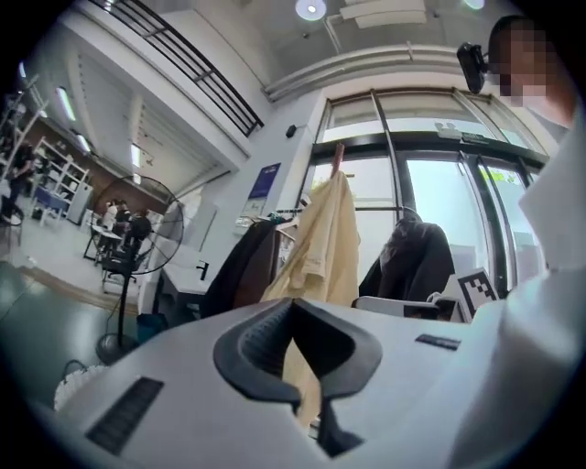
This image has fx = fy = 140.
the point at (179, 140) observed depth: 1.83 meters.
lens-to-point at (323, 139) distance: 1.89 meters.
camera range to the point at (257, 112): 2.34 meters.
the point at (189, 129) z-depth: 1.30 meters.
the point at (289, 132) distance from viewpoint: 1.53 meters.
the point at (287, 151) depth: 1.45 meters.
